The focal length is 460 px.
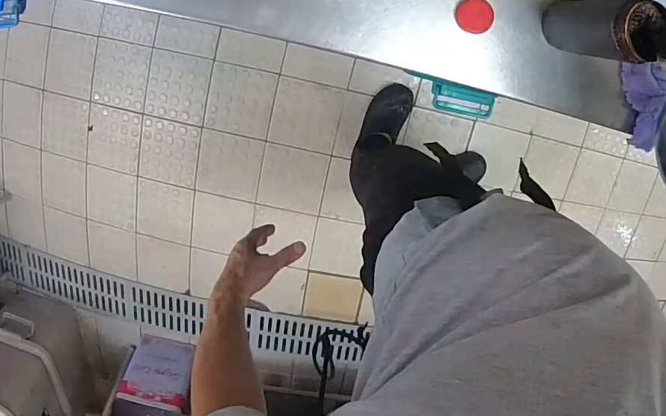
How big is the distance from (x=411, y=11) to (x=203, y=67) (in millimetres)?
972

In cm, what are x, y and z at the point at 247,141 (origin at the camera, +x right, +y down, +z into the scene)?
(-25.9, -19.0, 135.5)

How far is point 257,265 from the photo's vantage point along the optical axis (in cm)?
67.0

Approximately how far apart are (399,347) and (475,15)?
1.118ft

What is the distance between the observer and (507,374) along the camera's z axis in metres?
0.24

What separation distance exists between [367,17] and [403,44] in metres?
0.05

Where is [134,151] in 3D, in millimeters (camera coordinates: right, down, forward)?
(-639, -155, 1354)

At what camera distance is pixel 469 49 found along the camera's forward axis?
0.46 m

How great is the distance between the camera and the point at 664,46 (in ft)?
0.98

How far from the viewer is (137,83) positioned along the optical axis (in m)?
1.27

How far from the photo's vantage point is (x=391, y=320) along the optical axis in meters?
0.39

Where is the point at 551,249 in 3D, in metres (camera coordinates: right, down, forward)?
(0.183, 0.039, 0.358)

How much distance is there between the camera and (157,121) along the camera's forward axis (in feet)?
4.32

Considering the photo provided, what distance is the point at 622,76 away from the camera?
0.47 meters

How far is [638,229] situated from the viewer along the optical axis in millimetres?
1527
